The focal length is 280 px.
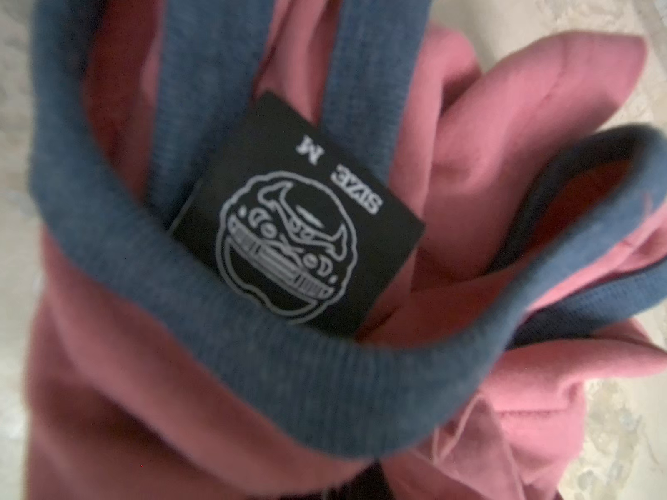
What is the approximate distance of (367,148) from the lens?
7.8cm

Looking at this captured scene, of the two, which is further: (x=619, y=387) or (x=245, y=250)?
(x=619, y=387)

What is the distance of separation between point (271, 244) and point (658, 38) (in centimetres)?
31.5

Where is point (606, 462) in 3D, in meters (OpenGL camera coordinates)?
(0.185, -0.134, -0.191)

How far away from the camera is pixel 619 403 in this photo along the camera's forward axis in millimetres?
194

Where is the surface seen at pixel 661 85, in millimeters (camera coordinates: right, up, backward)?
(241, 113, -199)

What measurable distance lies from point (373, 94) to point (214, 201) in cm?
5.0

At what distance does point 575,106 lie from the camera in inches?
3.33

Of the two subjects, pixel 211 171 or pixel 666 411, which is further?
pixel 666 411

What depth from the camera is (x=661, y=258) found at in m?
0.09

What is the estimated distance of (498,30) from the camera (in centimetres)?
14.4

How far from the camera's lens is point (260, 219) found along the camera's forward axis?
0.07m

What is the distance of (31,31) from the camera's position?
8.1 cm

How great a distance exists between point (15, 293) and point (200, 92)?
3.14 inches

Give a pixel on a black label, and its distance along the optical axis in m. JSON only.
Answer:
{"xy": [295, 234], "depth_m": 0.072}

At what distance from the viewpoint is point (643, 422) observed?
0.672 feet

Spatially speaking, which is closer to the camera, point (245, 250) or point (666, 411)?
point (245, 250)

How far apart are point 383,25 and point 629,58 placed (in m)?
0.08
